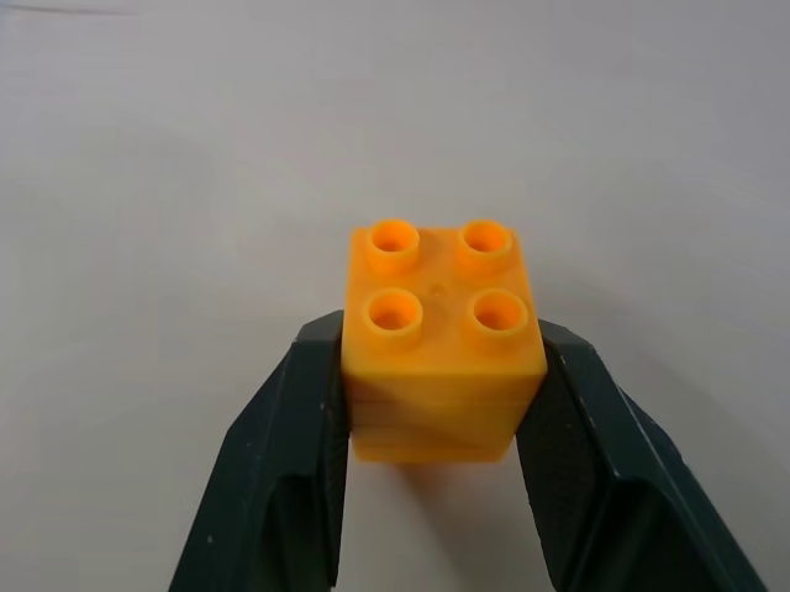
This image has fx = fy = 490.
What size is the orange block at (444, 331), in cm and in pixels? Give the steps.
Real span ≈ 4.4 cm
Edge pixels: (444, 228), (444, 461)
Span in the image = 461 - 228 = 233 px
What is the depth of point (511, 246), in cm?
8.3
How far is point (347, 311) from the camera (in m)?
0.079
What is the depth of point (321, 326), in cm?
8.1
